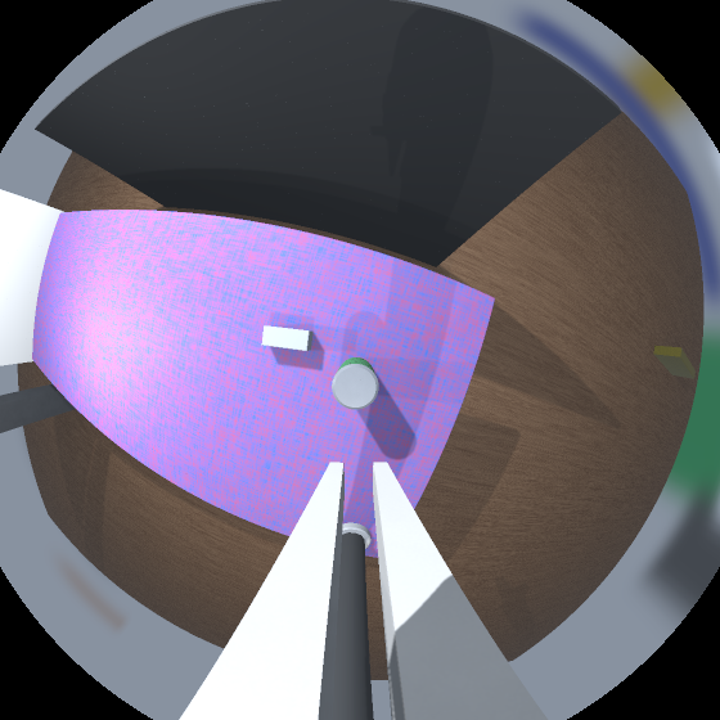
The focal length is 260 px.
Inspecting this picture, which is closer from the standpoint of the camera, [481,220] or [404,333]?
[404,333]

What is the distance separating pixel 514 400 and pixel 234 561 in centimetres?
216.9

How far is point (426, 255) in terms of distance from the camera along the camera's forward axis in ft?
3.46

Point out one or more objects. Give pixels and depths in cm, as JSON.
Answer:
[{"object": "block", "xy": [287, 338], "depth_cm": 43.4}, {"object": "can", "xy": [355, 383], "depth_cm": 35.7}]

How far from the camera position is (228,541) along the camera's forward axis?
131.2cm

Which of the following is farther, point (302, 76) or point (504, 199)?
point (504, 199)

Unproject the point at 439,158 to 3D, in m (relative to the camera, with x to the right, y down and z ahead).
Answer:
(0.176, -0.447, 0.434)

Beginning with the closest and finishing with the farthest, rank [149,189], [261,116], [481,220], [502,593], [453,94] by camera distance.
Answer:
1. [453,94]
2. [261,116]
3. [481,220]
4. [149,189]
5. [502,593]

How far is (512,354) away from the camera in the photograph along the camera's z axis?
47.26 inches

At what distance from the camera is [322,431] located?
489 mm

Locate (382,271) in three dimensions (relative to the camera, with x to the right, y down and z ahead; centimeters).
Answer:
(4.2, -16.4, 46.2)

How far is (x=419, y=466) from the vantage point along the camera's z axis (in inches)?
19.56

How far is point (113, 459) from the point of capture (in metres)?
1.27

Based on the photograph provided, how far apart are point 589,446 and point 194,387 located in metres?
2.23

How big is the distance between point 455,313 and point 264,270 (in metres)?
0.38

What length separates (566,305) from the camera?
1175 millimetres

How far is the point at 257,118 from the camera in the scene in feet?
1.29

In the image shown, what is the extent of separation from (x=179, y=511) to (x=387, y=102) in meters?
2.27
